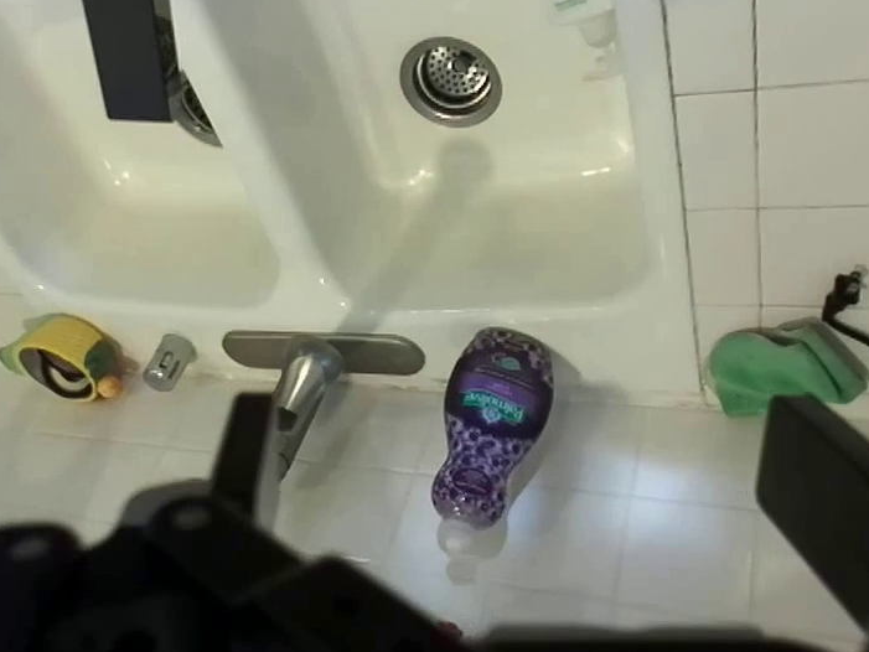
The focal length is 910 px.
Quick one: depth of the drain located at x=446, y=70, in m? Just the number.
0.984
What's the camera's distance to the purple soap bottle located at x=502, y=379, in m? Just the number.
0.900
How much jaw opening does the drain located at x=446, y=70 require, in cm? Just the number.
11.1
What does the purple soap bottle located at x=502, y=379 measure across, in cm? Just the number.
9.2
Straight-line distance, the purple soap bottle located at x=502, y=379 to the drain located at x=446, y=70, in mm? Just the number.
344
